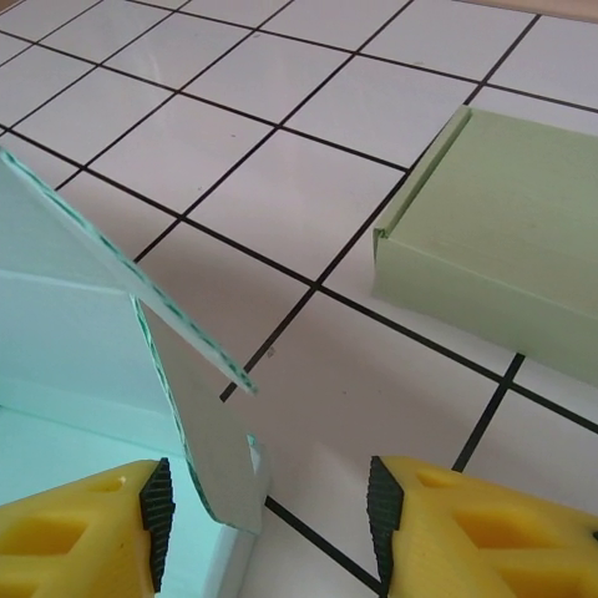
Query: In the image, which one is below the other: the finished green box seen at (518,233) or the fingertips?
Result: the fingertips
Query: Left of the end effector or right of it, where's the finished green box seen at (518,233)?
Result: right
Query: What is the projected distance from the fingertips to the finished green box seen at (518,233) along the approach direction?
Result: approx. 13.0 centimeters
